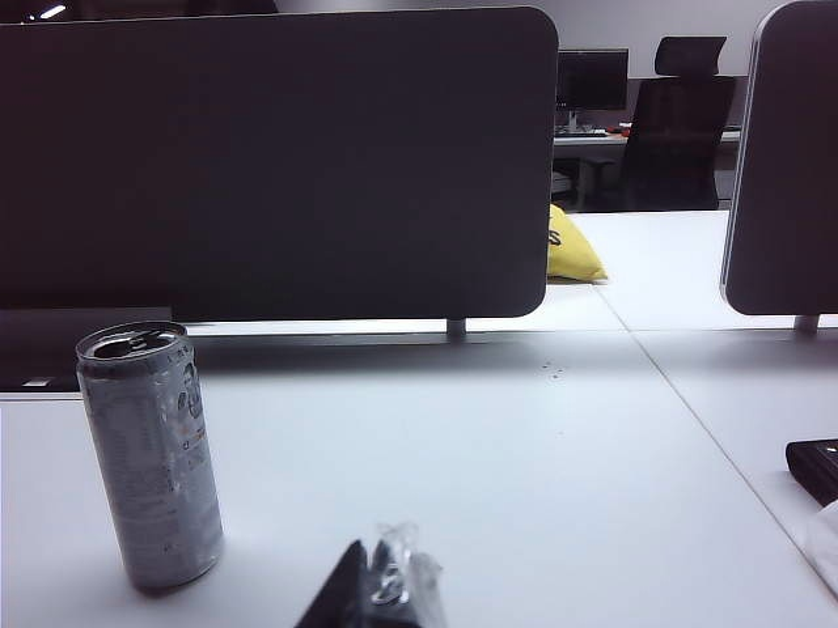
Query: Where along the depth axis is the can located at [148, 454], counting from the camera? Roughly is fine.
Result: The can located at [148, 454] appears at a camera distance of 30 cm.
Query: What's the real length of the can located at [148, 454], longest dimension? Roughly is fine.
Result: The actual length of the can located at [148, 454] is close to 15 cm.
